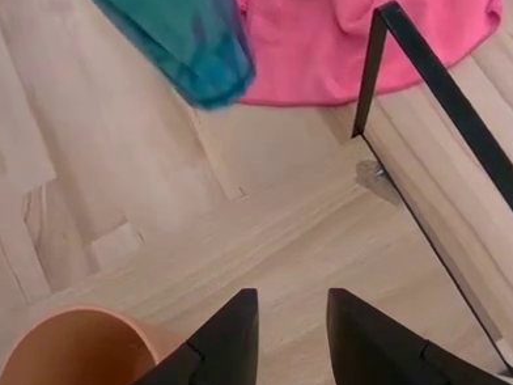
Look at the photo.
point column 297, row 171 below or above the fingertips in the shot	Above.
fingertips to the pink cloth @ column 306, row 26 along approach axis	13.9 inches.
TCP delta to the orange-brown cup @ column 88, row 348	4.4 inches left, 3.8 inches down, 4.6 inches forward.
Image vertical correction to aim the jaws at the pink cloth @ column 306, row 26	Up.
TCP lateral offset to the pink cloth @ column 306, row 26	1.4 inches right.
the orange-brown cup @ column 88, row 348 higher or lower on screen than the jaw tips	Lower.
